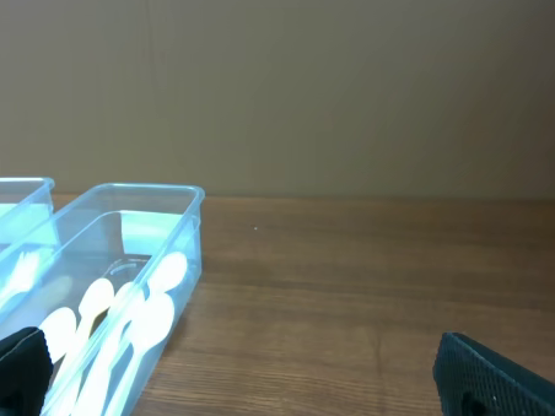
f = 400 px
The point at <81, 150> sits 629 mm from the camera.
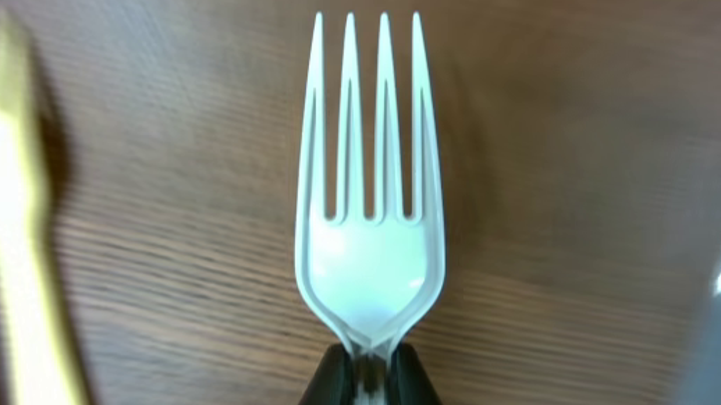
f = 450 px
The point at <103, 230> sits 133 mm from the camera.
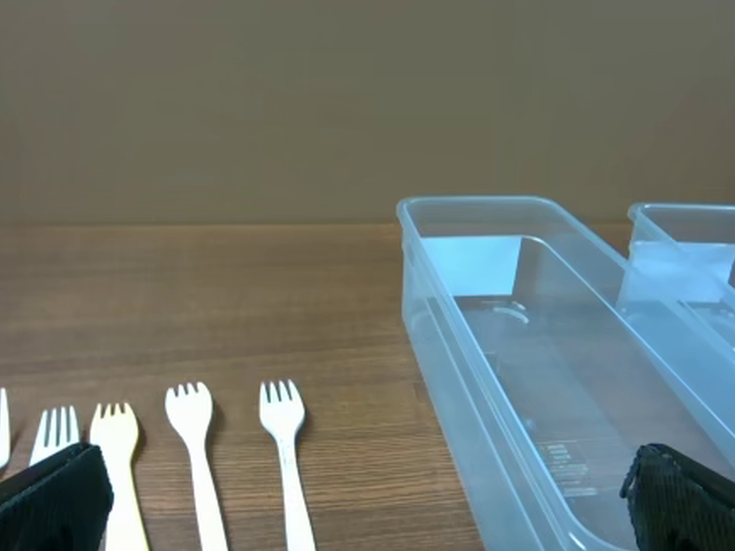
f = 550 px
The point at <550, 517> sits 184 mm from the camera.
